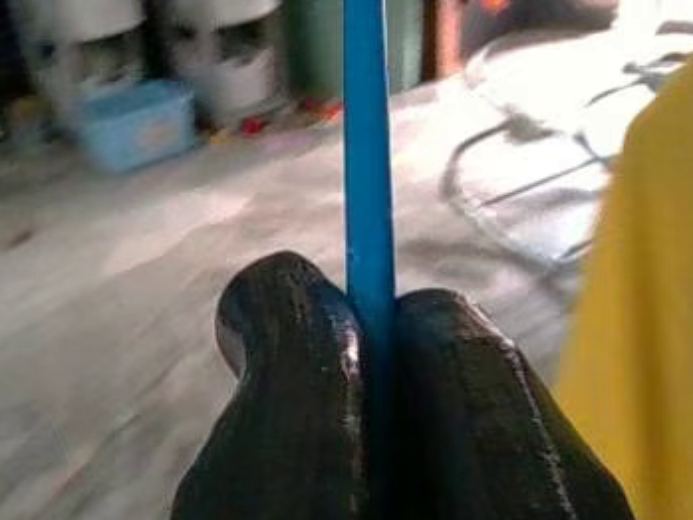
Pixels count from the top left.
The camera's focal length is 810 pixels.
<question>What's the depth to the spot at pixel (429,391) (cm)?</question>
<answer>7.5 centimetres</answer>
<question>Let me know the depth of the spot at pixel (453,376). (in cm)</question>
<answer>7.5 centimetres</answer>
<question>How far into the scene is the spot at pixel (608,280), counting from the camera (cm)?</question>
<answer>59.2 centimetres</answer>
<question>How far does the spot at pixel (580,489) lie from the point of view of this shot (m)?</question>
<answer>0.064 metres</answer>
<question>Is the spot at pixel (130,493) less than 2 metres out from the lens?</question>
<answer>Yes</answer>
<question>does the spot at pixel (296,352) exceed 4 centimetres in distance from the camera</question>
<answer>Yes</answer>
